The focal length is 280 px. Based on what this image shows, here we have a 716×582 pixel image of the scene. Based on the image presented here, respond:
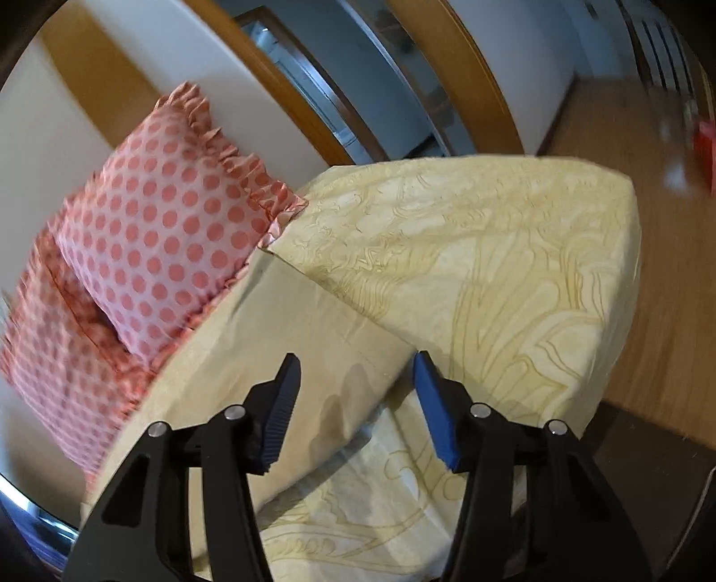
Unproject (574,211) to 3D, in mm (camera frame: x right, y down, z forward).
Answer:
(119, -44, 112)

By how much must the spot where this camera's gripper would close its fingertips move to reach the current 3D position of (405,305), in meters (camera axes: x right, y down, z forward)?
(0.025, -0.030, 0.020)

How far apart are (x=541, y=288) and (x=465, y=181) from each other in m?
0.121

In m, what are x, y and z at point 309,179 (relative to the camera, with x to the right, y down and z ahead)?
(-0.115, -0.271, 0.612)

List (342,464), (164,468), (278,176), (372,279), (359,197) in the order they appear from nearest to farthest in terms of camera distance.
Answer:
1. (164,468)
2. (342,464)
3. (372,279)
4. (359,197)
5. (278,176)

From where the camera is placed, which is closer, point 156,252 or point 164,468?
point 164,468

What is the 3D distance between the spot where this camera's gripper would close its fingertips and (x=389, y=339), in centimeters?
2.2

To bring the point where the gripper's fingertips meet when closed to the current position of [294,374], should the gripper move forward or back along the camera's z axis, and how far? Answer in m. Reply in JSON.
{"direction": "back", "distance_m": 0.021}

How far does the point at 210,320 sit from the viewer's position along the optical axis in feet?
1.131

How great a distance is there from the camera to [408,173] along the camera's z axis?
0.252 metres

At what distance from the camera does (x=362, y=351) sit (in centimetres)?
14.2

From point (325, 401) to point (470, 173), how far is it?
0.194 m

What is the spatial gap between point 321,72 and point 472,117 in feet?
4.502

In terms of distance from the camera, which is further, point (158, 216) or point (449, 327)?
point (158, 216)

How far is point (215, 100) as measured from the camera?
1.444 ft

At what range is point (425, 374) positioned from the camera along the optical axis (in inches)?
3.91

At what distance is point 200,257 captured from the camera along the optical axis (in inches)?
14.31

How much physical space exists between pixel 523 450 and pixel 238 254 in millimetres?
415

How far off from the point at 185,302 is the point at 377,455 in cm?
39.3

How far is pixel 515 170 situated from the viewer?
163 mm

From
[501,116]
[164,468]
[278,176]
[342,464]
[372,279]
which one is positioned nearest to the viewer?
[164,468]

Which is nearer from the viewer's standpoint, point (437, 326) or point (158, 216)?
point (437, 326)

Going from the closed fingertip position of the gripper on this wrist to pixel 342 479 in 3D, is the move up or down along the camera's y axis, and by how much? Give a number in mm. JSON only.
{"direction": "down", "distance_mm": 46}

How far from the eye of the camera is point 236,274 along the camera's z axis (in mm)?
389

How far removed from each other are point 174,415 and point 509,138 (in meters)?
1.540

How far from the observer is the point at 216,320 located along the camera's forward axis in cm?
32.2

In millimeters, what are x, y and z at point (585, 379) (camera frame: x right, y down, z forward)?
(81, 31, 69)
